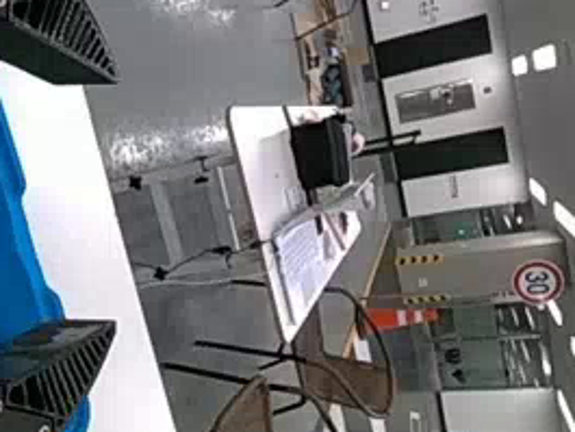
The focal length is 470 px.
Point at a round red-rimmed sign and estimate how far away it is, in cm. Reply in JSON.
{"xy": [539, 281], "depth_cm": 450.3}
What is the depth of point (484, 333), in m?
9.534
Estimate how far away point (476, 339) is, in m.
9.593
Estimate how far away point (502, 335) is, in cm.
941.5
